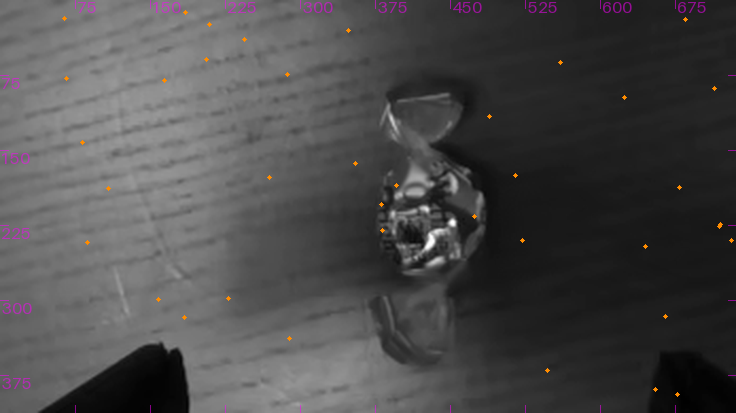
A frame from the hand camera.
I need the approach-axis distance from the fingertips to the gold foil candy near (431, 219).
around 3.8 cm

